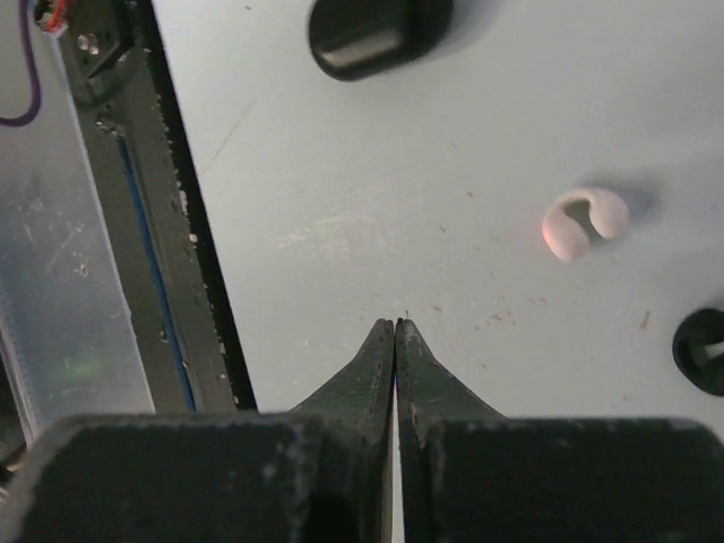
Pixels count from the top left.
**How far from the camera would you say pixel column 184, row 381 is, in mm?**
I'd estimate 375 mm.

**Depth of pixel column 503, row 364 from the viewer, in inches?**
7.8 in, roughly.

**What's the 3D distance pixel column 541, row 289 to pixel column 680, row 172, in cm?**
6.1 cm

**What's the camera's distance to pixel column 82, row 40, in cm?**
About 35.7 cm.

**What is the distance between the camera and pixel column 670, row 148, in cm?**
That's 14.5 cm.

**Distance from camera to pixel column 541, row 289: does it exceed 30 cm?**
No.

